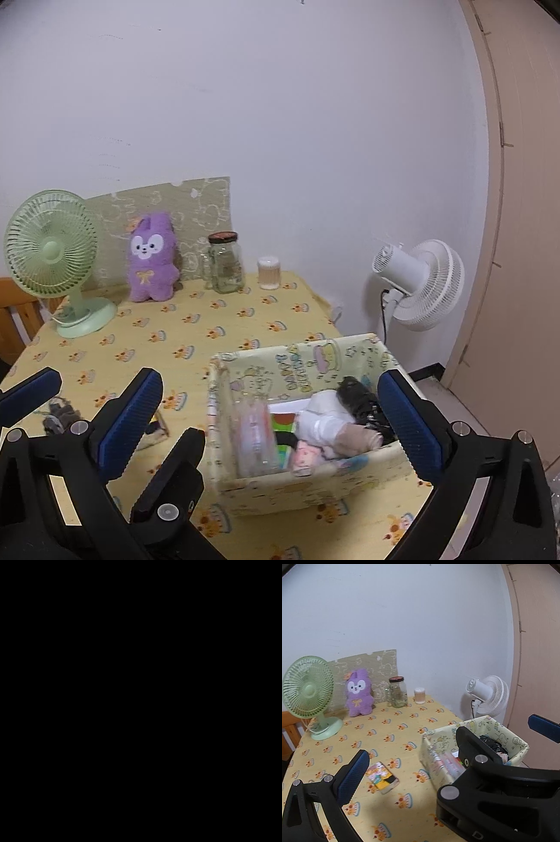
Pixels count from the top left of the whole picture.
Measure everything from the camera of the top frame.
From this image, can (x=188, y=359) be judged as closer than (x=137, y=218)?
Yes

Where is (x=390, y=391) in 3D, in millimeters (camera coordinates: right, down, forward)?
(46, 46, 96)

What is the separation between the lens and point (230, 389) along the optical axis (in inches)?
11.24

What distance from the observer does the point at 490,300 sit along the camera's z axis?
89.8 cm

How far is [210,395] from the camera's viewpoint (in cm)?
21.9

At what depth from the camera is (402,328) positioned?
40.38 inches

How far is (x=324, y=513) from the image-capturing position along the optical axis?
0.182 m

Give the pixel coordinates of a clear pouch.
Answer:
(256,434)

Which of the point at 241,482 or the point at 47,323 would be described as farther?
the point at 47,323

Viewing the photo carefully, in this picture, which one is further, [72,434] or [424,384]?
[424,384]

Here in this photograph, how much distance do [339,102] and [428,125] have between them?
14.08 inches

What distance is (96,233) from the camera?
435 millimetres

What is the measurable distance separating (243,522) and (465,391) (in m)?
1.360

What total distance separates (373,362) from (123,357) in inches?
16.34

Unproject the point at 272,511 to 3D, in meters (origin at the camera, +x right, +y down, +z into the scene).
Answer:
(-0.005, 0.210, 0.173)

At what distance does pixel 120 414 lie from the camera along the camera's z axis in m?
0.070

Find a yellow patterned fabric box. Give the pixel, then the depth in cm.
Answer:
(305, 366), 29.6 cm

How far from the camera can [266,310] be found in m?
0.567

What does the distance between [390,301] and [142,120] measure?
86.0 centimetres
